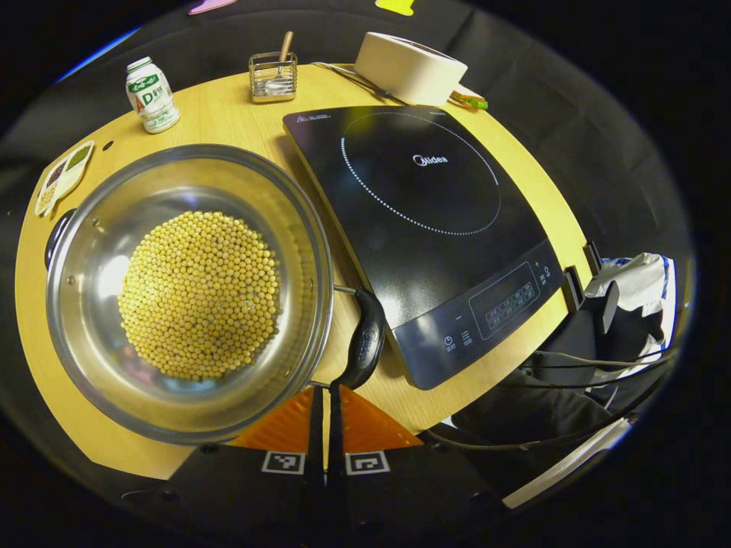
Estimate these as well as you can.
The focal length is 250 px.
please estimate depth for the point at <176, 378>
Answer in a sentence.
Answer:
The depth is 158 mm.
Give an estimate of the distance between the point at <135, 261> and the point at <365, 272>. Tell me briefly.
Answer:
Roughly 238 mm in a straight line.
Looking at this photo, what's the depth of the point at <184, 377>? Answer in a sentence.
Answer:
The point at <184, 377> sits about 162 mm away.
please estimate depth for the point at <365, 272>
Tell me briefly.
Answer:
184 mm.
What depth does the camera see the point at <432, 396> at? Answer in a sentence.
Answer:
It's 226 mm away.
